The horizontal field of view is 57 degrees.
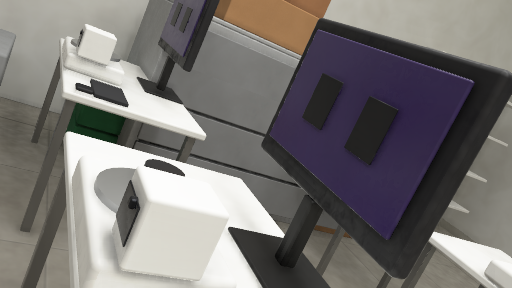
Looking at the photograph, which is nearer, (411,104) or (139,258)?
(139,258)

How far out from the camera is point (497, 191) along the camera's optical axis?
18.879 feet

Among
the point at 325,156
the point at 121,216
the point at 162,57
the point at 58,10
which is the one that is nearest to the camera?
the point at 121,216

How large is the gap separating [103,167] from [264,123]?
225.7 cm

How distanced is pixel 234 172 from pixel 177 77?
84.4cm

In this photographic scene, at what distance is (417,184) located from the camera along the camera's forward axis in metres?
0.942

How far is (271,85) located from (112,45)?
124.6 centimetres

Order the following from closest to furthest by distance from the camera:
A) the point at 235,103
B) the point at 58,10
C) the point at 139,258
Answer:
the point at 139,258 → the point at 235,103 → the point at 58,10

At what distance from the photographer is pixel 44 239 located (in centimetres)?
161.3

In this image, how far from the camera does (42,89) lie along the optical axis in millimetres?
3868

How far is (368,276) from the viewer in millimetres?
3553

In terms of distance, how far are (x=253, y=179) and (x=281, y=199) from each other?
326 millimetres

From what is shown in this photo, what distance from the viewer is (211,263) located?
97.3 centimetres

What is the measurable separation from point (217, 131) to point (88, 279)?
8.141 ft

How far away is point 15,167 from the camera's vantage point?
2797mm

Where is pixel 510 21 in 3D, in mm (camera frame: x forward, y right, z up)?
(5478, 2971, 1430)

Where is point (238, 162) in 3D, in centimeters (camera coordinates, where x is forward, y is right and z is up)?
(344.0, -12.8, -13.6)

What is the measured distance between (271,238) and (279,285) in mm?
265

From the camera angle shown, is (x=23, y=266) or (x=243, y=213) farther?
(x=23, y=266)

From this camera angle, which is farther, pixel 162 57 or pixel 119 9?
pixel 119 9

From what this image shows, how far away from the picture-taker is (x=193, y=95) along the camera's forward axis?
3.119m

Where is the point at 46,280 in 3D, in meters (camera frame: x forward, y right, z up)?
(1.989, -0.888, -0.579)

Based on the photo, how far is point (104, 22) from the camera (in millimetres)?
3853
